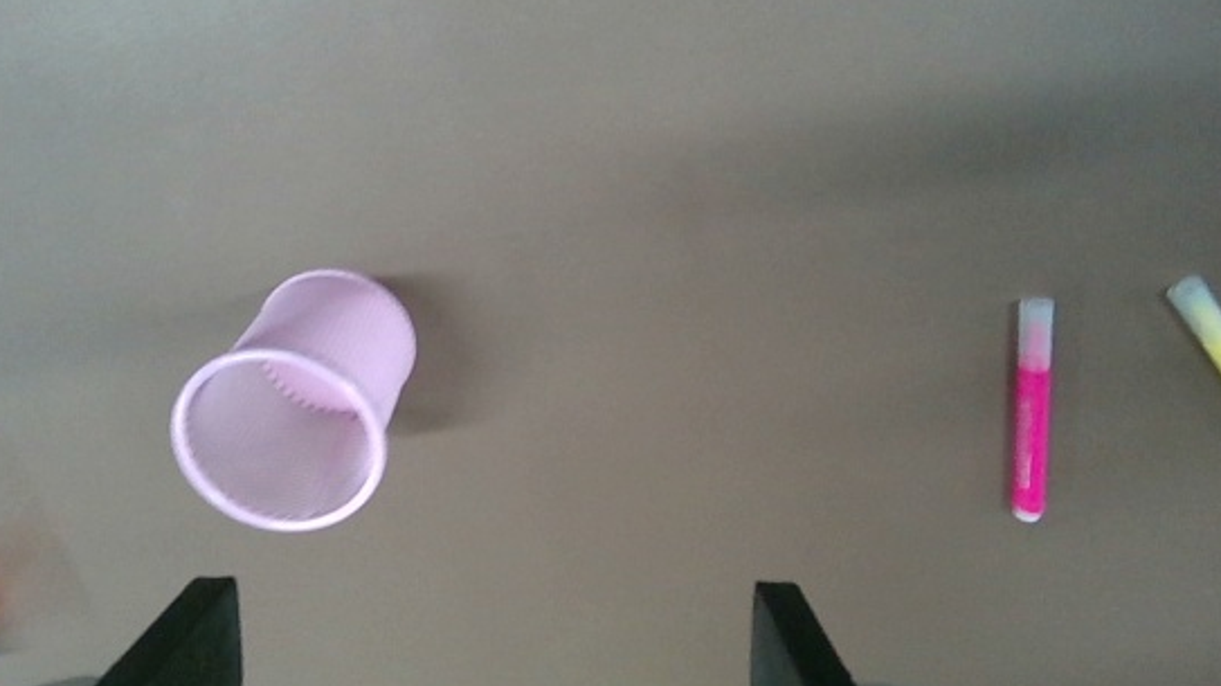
Question: Swinging the camera to the left, is the pink cup lost from view later or earlier than the middle of the current shot?
Answer: Later

Question: If the pink cup slid sideways at a constant speed, which way, left or right, would get it out of the photo sooner?
Answer: Left

